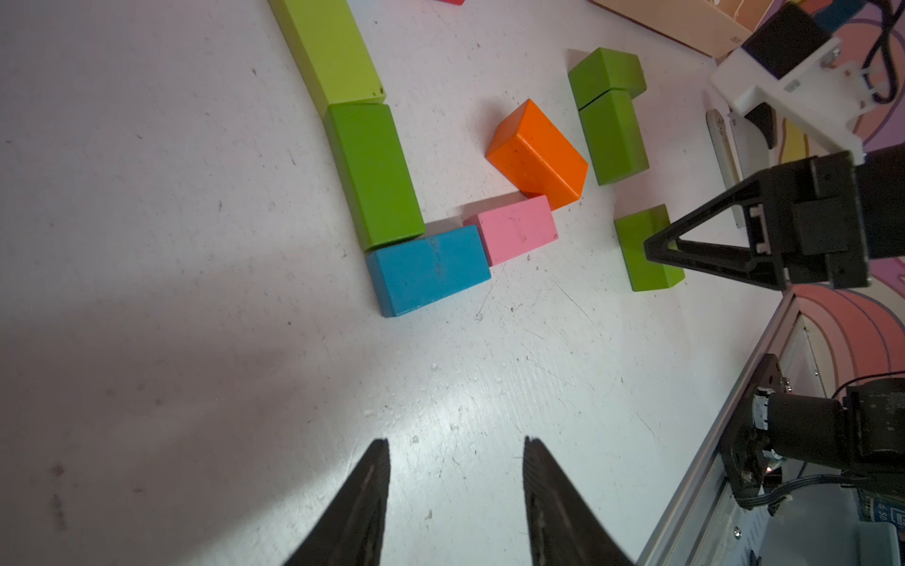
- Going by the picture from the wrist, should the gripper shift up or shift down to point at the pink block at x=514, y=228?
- Up.
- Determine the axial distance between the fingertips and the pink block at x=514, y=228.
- About 4.5 inches.
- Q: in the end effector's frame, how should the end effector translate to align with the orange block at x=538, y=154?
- 2.0 inches right and 2.5 inches up.
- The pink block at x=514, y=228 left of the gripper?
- No.
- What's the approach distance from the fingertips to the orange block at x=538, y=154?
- About 5.2 inches.
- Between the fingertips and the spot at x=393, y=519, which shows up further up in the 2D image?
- The fingertips.
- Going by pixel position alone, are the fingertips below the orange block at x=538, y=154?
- Yes.
